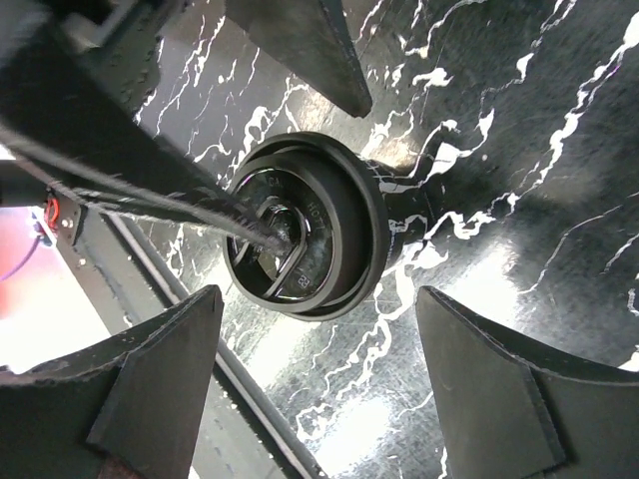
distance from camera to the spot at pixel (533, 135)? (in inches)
Approximately 8.2 in
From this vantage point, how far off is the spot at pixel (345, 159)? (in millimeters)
Approximately 158 mm
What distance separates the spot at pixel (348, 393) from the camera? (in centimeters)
Approximately 29.9 cm
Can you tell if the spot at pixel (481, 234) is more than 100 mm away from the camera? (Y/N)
Y
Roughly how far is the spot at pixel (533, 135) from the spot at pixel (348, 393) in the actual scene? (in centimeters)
Approximately 21.7 cm
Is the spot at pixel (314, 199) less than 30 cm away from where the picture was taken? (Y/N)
Y
